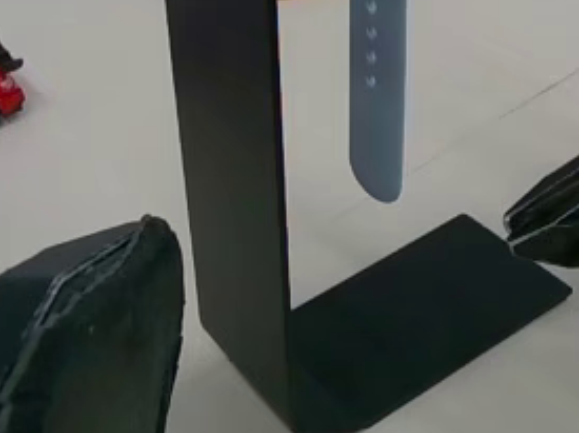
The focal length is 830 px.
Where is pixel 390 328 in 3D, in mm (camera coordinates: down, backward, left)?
(36, -268, -32)

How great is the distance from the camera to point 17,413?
62 mm

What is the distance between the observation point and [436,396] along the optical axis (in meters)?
0.248

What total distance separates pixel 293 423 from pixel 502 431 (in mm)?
60

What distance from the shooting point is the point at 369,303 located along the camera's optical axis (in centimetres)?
27.7

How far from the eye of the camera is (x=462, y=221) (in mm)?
307

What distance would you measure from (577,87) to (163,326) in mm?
336

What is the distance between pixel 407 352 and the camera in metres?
0.260

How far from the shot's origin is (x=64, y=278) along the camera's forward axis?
0.249 feet

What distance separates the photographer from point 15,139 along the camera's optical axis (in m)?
0.380

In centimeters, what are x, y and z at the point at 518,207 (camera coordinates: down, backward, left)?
(-0.3, -25.7, -7.2)

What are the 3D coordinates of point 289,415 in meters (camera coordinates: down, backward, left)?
(0.056, -0.238, 0.000)

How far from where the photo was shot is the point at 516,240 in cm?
25.4

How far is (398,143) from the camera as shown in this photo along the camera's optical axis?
20.5cm
